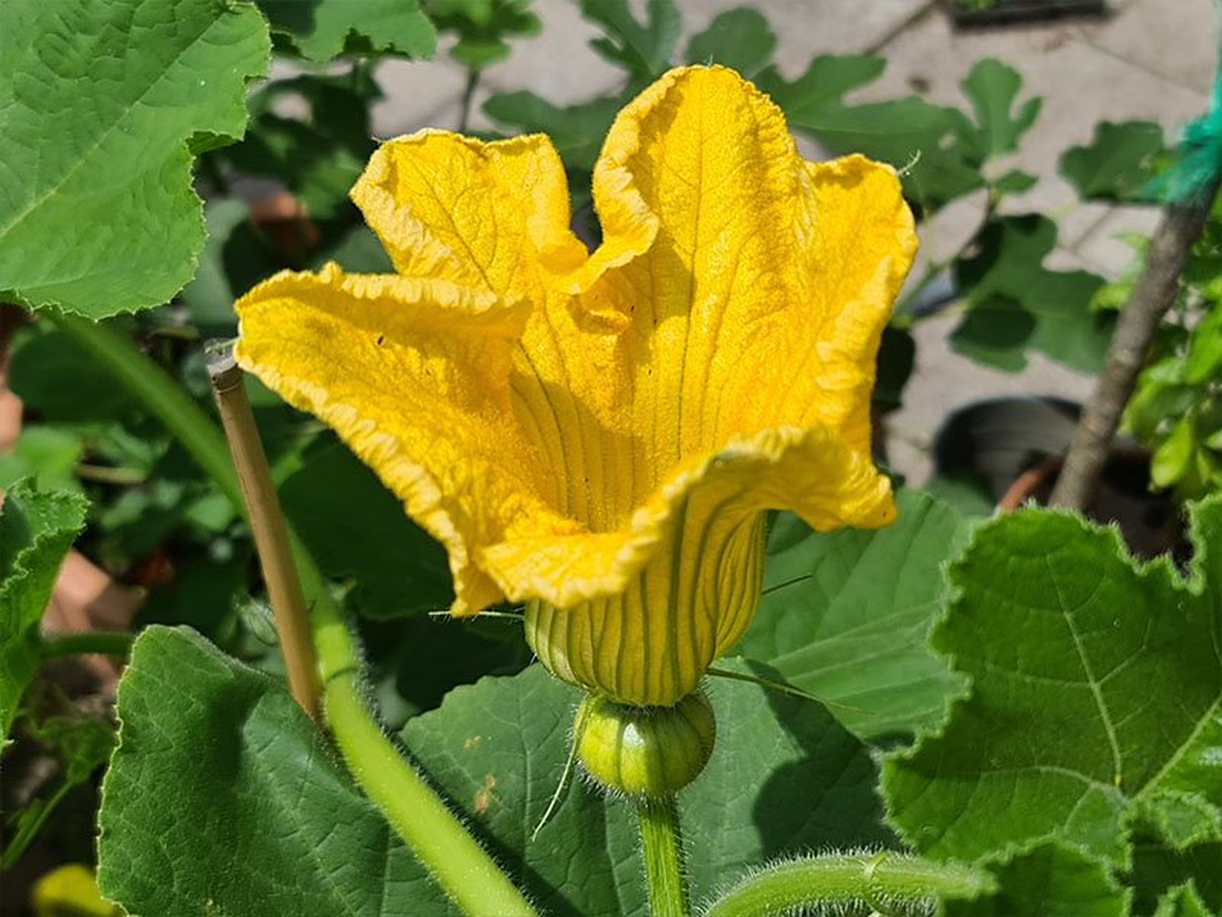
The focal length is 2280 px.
**What's the camera's distance to the bamboo stake at (266, 529)? Give it in centimetres. Format: JSON**
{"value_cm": 55.8}

**Measure the bamboo stake at (266, 529) to the pumpkin flower at (608, 370), straight line. Give it in centimetres. Format: JSON**
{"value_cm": 10.1}

**Estimate the distance between the camera and the pumpkin flower at (608, 370). Give it in centimetres. Format: JSON**
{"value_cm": 51.4}

**What's the z-distance of the immature pumpkin fruit at (645, 743) from the camera? Give it in centimetres. Format: JSON**
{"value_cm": 51.2}

